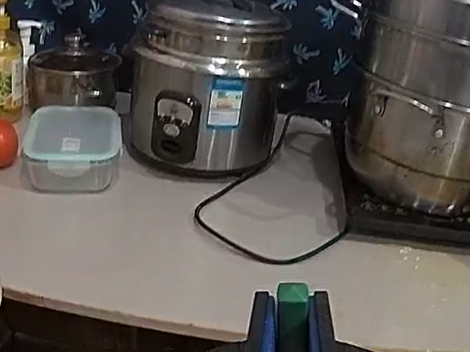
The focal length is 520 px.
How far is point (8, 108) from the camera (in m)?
0.835
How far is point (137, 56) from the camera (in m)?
0.753
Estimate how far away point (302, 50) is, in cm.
102.7
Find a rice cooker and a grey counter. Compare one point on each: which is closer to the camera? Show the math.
Rice cooker: at (210, 83), depth: about 73.1 cm
Grey counter: at (155, 248), depth: about 63.4 cm
Compare the depths: 63.4 < 73.1
Answer: grey counter
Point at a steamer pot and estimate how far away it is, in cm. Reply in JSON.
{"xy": [447, 91], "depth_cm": 65.6}
